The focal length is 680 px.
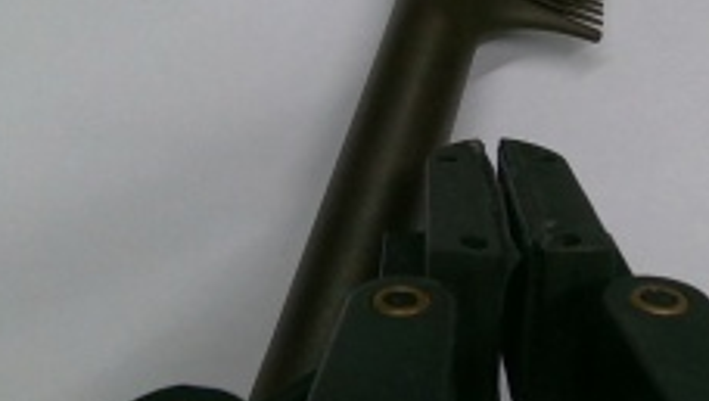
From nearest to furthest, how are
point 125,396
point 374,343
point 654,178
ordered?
point 374,343, point 125,396, point 654,178

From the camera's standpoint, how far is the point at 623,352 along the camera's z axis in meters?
0.06

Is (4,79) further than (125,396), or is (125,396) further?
(4,79)

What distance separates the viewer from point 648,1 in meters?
0.16

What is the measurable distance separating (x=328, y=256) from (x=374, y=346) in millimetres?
49

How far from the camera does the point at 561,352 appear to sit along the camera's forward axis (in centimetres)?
7.5

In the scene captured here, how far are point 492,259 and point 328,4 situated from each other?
0.09 m

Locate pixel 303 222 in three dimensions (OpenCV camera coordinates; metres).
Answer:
(-0.009, 0.004, 0.132)

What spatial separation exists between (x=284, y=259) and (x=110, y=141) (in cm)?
4.1

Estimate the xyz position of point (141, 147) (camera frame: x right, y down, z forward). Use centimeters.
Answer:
(-4.0, -1.0, 13.6)

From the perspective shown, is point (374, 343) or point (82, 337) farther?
point (82, 337)

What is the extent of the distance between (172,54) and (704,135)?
11.7cm

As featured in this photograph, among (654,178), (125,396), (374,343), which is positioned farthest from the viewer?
(654,178)

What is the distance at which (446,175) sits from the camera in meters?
0.09

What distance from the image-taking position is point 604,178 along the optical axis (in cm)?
13.9

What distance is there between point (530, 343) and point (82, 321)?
0.08 m

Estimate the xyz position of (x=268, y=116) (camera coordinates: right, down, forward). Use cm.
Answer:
(-1.7, -1.7, 14.0)

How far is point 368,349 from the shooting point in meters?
0.07

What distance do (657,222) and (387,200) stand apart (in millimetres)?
61

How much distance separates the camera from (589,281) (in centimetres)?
7.5

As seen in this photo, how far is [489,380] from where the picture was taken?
0.08 m

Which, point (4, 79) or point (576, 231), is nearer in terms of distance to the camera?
point (576, 231)

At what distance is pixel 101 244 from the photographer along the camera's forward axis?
129mm
